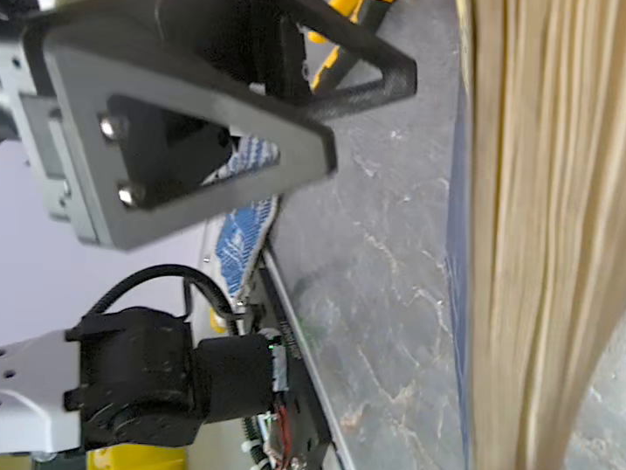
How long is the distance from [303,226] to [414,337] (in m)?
0.198

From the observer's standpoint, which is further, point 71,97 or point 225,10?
point 225,10

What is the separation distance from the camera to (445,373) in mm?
318

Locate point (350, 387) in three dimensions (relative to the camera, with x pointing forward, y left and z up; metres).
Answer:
(0.431, -0.031, -0.099)

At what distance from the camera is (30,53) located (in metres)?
0.204

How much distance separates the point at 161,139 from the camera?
214 millimetres

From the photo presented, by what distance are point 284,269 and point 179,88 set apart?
388 millimetres

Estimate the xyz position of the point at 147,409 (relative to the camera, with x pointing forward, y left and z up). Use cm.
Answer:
(46.7, 10.3, -10.9)

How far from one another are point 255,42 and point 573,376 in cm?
22.7

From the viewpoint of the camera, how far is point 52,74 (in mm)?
194

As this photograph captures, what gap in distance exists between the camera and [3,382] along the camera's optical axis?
0.460 m

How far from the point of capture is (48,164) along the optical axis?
22.2cm

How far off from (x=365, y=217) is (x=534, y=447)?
0.345m

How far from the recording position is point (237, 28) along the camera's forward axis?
0.258m

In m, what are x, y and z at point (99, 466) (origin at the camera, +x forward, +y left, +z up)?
(1.024, 0.286, -0.310)

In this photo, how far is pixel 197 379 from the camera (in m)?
0.497

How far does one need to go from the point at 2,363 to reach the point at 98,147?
1.028ft

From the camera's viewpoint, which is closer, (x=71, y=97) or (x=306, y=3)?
(x=71, y=97)

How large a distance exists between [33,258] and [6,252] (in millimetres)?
24

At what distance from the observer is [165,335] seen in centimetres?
49.0
